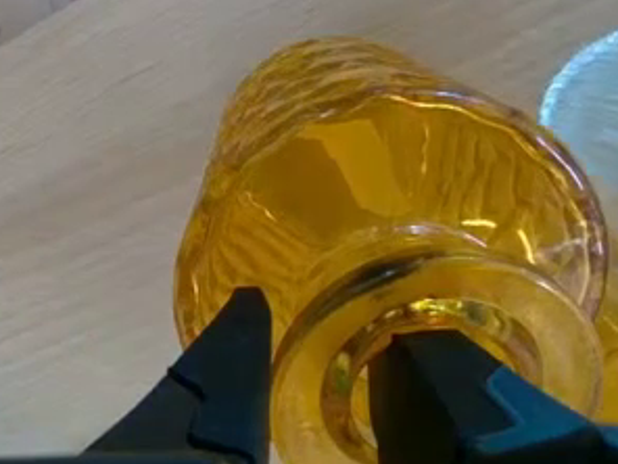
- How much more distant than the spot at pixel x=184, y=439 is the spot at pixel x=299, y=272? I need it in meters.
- 0.05 m
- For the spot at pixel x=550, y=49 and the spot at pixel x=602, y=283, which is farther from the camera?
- the spot at pixel x=550, y=49
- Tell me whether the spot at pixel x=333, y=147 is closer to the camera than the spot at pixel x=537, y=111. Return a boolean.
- true
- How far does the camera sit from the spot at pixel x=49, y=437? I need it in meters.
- 0.23 m
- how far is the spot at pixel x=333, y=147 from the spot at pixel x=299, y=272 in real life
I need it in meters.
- 0.02 m
